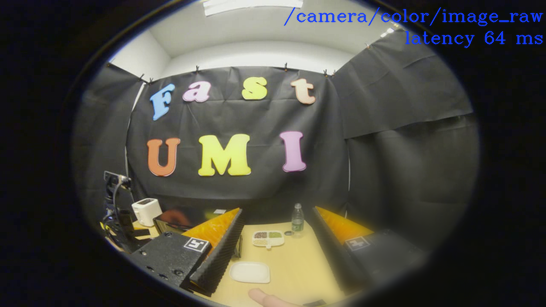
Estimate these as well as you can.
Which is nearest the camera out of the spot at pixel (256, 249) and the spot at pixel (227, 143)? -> the spot at pixel (256, 249)
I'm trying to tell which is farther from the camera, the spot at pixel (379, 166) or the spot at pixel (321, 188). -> the spot at pixel (321, 188)
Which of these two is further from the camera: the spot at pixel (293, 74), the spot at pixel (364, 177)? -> the spot at pixel (293, 74)
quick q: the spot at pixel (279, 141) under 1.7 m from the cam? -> yes
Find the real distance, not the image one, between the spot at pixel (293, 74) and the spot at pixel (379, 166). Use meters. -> 1.073 m
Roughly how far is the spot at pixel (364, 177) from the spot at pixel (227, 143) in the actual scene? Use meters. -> 0.947 m
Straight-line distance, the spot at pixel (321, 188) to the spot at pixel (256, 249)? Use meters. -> 0.640 m
